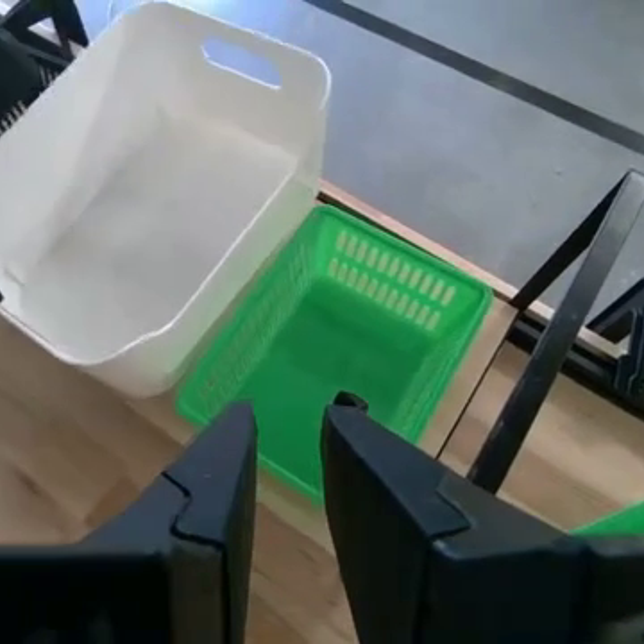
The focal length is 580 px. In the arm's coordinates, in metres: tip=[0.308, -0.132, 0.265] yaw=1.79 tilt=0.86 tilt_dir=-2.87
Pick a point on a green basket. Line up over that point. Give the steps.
Green basket: at (342, 340)
Where the gripper would land: (281, 571)
Gap right in the picture: about 0.046 m
Gap up in the picture: about 0.142 m
Picture right, in the arm's axes = (cos(yaw), sin(yaw)) = (cos(1.79), sin(1.79)) = (-0.217, 0.976)
Picture up, in the arm's axes = (-sin(yaw), cos(yaw)) = (-0.976, -0.217)
Move = gap right * picture right + gap up * picture up = 0.046 * (-0.217, 0.976) + 0.142 * (-0.976, -0.217) = (-0.149, 0.014) m
Target = tip + move = (0.308, -0.132) + (-0.149, 0.014) = (0.159, -0.118) m
Distance to move = sqrt((-0.149)^2 + 0.014^2) = 0.150 m
Lined up before moving (within 0.02 m)? 0.150 >= 0.02, so no
